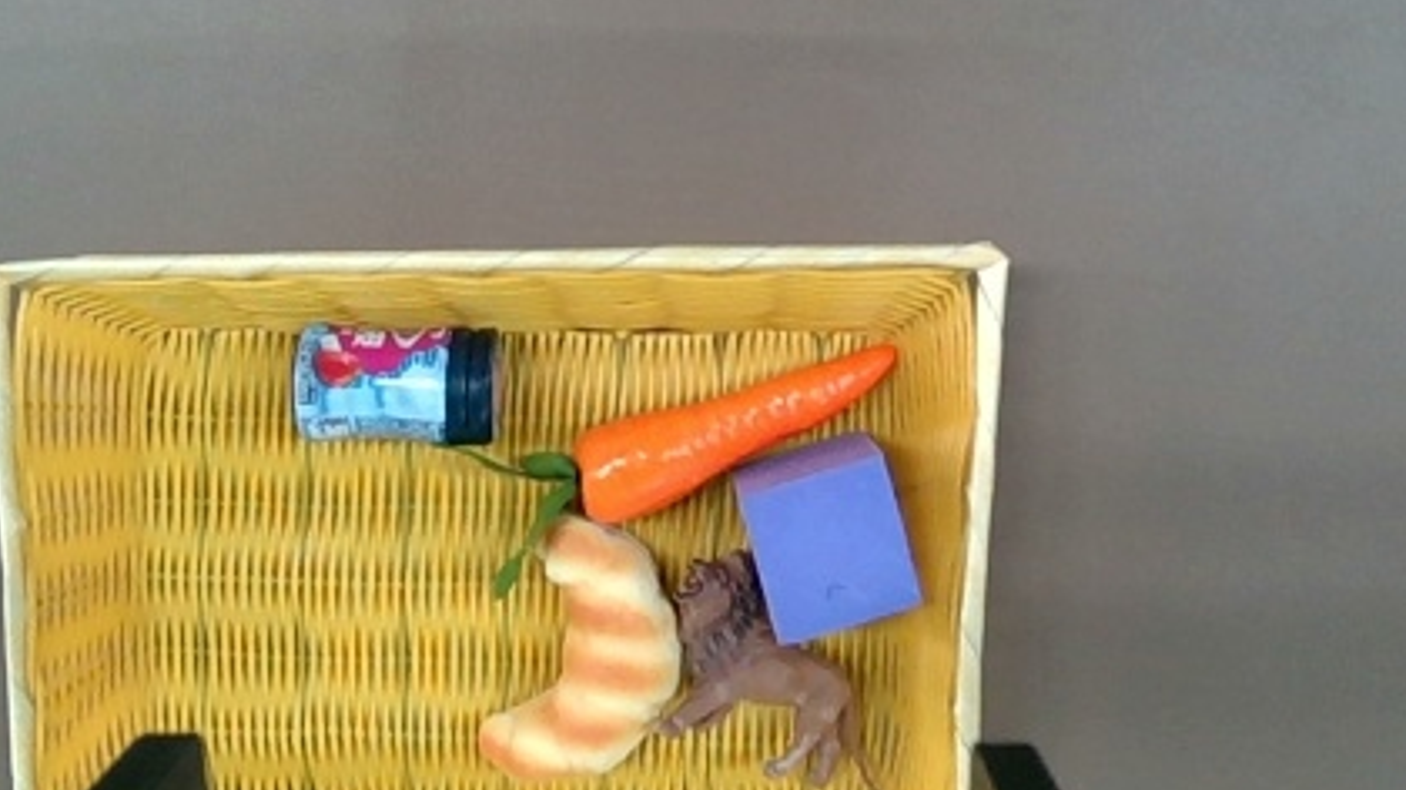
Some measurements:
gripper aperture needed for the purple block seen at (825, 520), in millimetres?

Something like 57 millimetres.

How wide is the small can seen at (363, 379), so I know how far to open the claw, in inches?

Maybe 1.6 inches.

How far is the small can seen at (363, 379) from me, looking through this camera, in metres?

Approximately 0.509 metres.

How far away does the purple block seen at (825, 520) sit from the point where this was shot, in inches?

It's roughly 19.9 inches from the lens.

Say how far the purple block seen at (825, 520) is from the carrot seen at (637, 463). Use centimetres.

7.9 centimetres or so.

